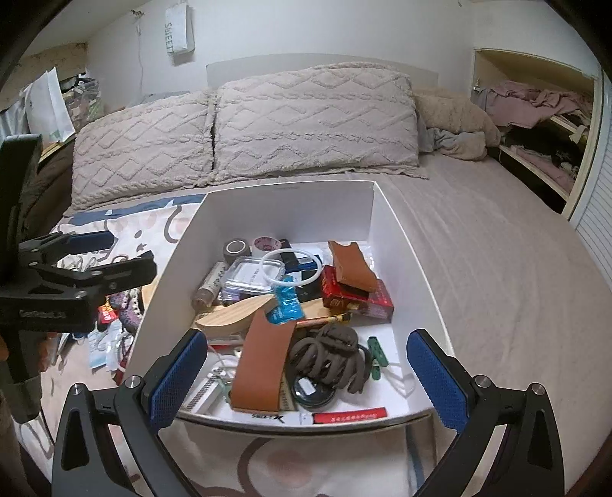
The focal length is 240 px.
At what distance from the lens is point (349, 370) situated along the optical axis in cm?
20.6

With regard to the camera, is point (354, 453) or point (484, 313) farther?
point (484, 313)

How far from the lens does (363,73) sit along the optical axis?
570 mm

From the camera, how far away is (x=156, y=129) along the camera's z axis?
0.57m

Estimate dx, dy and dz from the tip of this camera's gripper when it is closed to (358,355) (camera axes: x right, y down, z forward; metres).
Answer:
(0.048, 0.053, 0.085)

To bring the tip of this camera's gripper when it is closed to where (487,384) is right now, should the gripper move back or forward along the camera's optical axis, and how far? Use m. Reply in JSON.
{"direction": "back", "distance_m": 0.071}

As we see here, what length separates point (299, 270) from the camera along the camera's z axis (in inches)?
13.77

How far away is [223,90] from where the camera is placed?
61.6 centimetres

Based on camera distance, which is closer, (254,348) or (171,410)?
(171,410)

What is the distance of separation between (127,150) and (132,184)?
0.14 metres

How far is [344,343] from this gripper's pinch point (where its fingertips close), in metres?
0.11

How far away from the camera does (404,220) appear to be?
474 millimetres

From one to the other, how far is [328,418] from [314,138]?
66.7 cm

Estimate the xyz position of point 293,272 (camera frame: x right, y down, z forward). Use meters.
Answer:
(-0.021, 0.013, 0.348)

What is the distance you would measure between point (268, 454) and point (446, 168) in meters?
0.90

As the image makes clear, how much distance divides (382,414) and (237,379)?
151 mm

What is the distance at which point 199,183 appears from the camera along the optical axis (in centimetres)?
61.4

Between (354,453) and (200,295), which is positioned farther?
(200,295)

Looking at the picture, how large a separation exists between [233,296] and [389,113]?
69.8 centimetres

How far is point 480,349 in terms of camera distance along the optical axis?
0.821 ft

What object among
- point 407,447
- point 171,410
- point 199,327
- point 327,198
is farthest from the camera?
point 327,198

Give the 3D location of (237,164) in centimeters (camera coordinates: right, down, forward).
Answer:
(-21.1, -29.6, 64.0)

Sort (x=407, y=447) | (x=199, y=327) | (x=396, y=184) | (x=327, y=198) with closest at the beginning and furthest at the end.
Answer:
(x=407, y=447) < (x=199, y=327) < (x=327, y=198) < (x=396, y=184)

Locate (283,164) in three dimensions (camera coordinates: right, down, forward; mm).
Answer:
(-70, -281, 629)

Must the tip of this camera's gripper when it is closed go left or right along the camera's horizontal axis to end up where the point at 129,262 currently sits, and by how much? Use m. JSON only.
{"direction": "left", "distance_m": 0.112}

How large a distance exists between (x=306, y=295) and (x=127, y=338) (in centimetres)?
27.1

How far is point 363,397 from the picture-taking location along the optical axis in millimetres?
224
